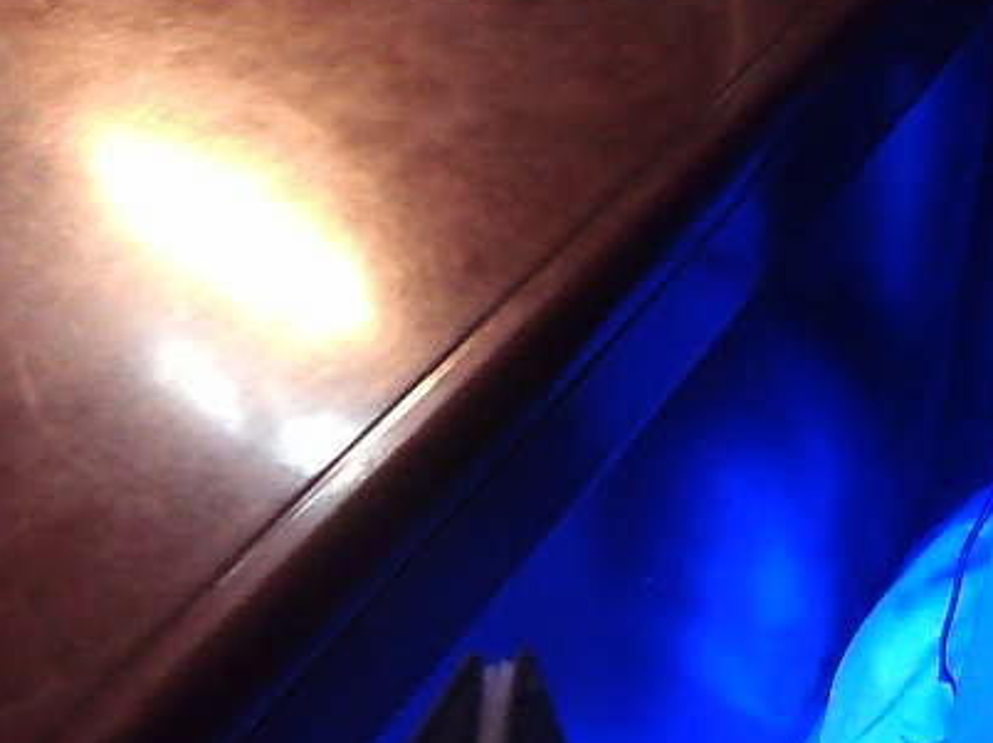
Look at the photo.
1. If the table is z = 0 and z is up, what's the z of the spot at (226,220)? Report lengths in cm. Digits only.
0.0
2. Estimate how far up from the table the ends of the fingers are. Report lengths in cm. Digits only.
8.8
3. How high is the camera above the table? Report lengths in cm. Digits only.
17.8
